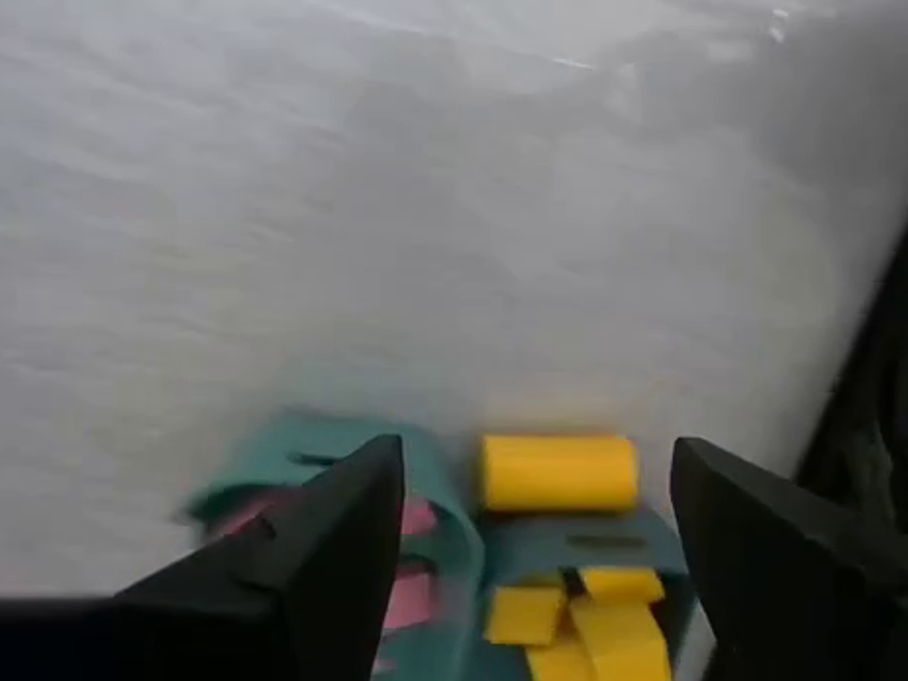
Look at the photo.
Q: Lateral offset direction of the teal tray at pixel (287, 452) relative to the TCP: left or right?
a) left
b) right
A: a) left
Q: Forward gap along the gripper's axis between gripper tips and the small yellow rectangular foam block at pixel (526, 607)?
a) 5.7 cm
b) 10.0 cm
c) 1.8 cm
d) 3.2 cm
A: b) 10.0 cm
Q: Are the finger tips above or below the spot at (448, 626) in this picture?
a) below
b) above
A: b) above
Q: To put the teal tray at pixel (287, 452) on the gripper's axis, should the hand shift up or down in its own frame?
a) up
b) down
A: b) down
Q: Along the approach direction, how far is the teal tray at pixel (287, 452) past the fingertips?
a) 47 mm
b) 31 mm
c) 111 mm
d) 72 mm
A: c) 111 mm
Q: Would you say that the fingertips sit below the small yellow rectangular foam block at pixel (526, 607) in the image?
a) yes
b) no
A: b) no
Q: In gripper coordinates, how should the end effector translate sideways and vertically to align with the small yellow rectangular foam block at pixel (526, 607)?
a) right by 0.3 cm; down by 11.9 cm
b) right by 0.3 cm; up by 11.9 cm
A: a) right by 0.3 cm; down by 11.9 cm
